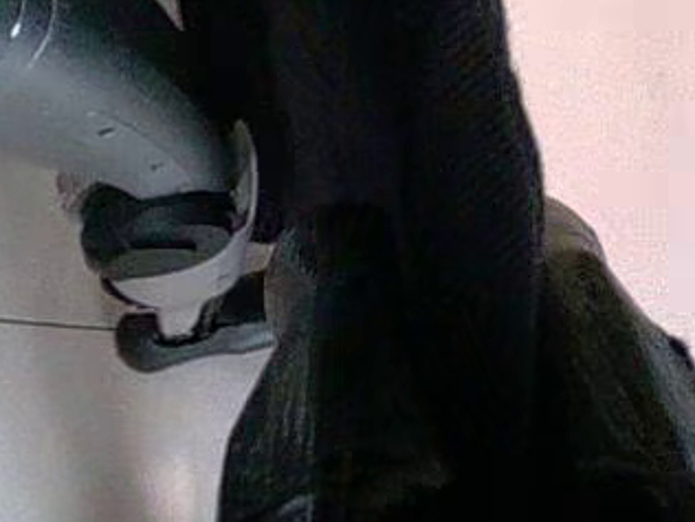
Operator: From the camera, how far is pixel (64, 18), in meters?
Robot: ~0.297 meters
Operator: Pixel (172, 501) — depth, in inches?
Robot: ~28.5 inches
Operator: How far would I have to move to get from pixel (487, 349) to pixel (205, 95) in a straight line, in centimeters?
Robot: ~34.1 centimeters
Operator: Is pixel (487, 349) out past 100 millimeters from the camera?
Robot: no
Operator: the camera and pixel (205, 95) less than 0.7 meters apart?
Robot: yes
